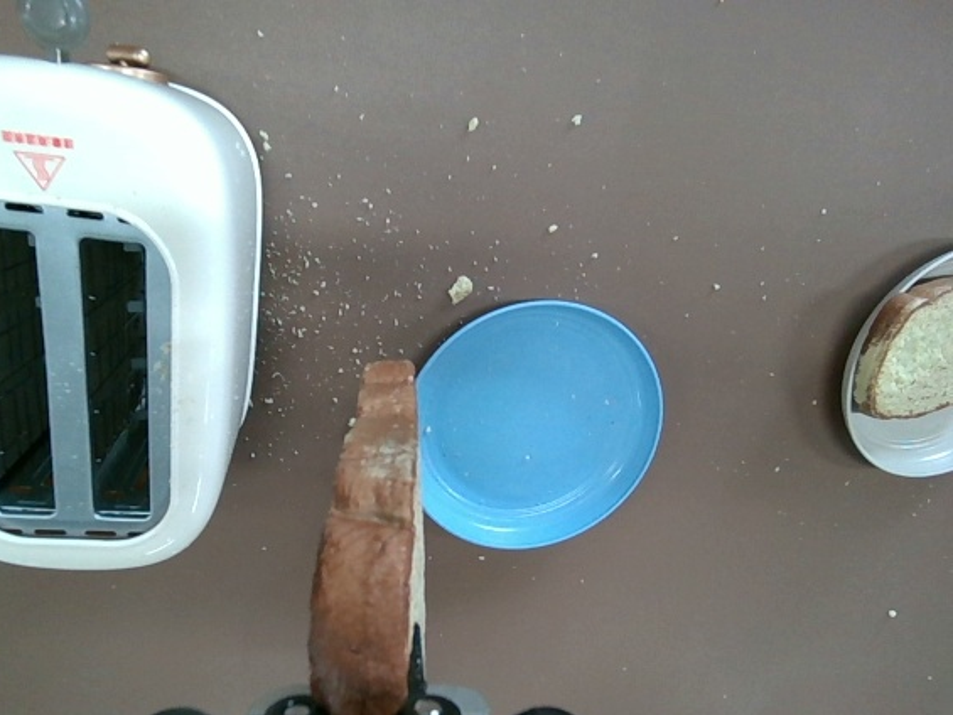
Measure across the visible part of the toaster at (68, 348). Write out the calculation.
Actual size ≈ 21.7 cm
Edge pixels: (68, 64), (68, 567)
Apparent size = 567 - 64 = 503 px
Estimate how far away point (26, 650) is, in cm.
51.1
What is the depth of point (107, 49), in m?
0.339
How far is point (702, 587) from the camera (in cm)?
59.3
